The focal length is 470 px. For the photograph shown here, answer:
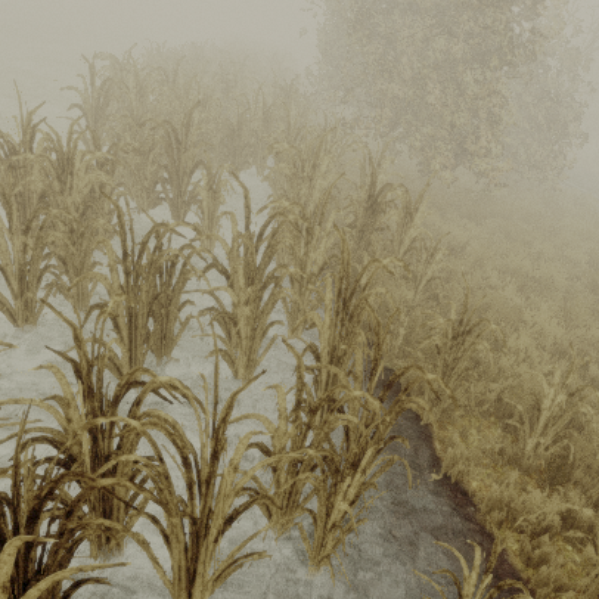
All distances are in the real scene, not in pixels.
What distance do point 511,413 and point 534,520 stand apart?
4.52 ft

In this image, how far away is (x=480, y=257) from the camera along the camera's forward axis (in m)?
8.24

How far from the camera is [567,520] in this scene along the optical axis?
3619mm

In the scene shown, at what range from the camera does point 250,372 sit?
4.69 meters

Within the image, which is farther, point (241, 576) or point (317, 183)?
point (317, 183)

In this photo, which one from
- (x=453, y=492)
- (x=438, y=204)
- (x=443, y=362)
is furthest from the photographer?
(x=438, y=204)

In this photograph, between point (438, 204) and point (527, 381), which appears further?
point (438, 204)

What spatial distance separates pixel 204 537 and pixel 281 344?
2939 millimetres

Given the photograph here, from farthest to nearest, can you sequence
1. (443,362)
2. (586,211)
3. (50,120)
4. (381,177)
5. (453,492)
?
1. (586,211)
2. (50,120)
3. (381,177)
4. (443,362)
5. (453,492)

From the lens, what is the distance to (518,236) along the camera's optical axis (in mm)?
9987

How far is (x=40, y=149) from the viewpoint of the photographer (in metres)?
5.47

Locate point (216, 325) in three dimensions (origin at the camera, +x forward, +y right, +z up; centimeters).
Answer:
(568, -93, -29)

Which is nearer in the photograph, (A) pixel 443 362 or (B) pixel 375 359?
(B) pixel 375 359

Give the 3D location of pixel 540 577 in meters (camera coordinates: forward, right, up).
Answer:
(3.20, 1.72, -1.98)

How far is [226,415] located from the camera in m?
2.20

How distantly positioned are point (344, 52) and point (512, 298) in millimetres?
12774

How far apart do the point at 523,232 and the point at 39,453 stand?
10395 mm

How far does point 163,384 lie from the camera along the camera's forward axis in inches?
96.1

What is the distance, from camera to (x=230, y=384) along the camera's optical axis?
4.82m

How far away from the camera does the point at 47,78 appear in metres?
16.1

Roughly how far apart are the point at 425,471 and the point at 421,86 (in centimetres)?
943
